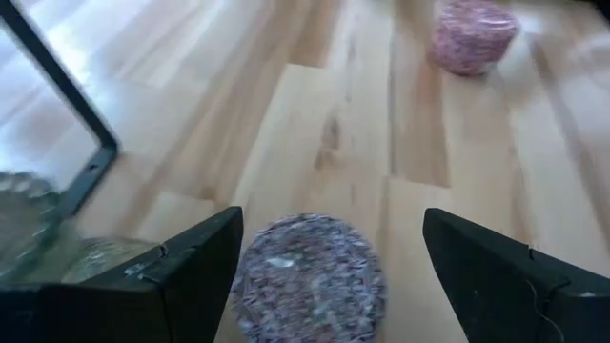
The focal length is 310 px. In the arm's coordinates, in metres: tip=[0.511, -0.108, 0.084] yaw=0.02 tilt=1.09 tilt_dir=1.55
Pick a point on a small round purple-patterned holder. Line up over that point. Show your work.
Small round purple-patterned holder: pixel (310, 276)
Spot straight below the gripper: (330, 248)
Offset right in the image ≈ -0.007 m
Offset up in the image ≈ -0.011 m
Image right, in the arm's axes = (cos(yaw), sin(yaw)) = (cos(0.02), sin(0.02)) = (1.000, 0.020)
Image up, in the arm's axes = (-sin(yaw), cos(yaw)) = (-0.020, 1.000)
Move = offset right × image right + offset up × image up = -0.007 × (1.000, 0.020) + (-0.011) × (-0.020, 1.000) = (-0.007, -0.011) m
New position = tip + move = (0.511, -0.108) + (-0.007, -0.011) = (0.504, -0.119) m
Length of the move = √((-0.007)² + (-0.011)²) = 0.013 m
Lined up already (within 0.02 m)? 0.013 < 0.02, so yes
